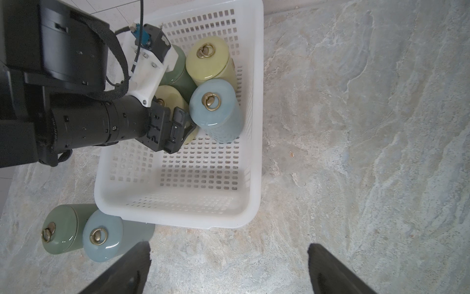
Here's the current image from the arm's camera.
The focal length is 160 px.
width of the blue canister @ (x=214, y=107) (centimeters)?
Somewhere near 7.6 centimeters.

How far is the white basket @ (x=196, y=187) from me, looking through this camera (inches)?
The depth is 13.4 inches.

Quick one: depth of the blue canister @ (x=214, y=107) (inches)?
Depth: 10.0 inches.

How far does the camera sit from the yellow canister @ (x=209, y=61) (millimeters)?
275 millimeters, roughly.

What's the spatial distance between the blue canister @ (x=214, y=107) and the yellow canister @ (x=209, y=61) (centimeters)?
8.0 centimeters

